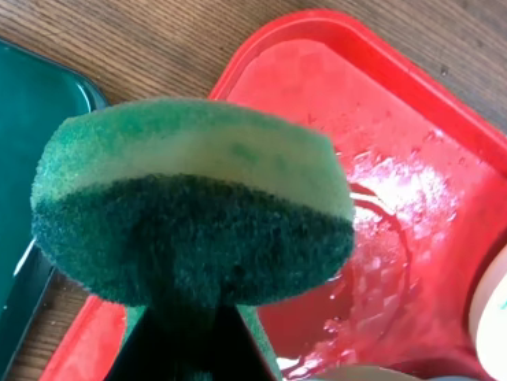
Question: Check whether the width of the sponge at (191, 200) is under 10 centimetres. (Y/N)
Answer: Y.

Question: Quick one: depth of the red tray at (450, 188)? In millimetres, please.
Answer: 278 millimetres.

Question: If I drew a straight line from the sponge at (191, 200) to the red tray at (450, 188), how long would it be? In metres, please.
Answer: 0.262 metres.

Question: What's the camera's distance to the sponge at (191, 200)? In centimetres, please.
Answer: 7.2 centimetres.

